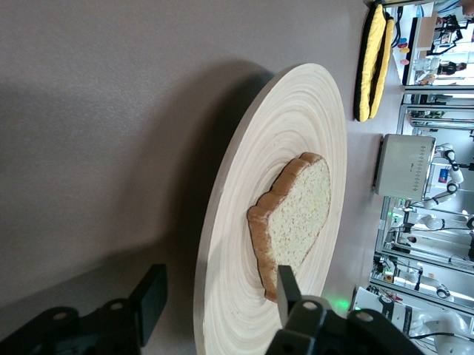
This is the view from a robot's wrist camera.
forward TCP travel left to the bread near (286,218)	10.2 cm
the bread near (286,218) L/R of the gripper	right
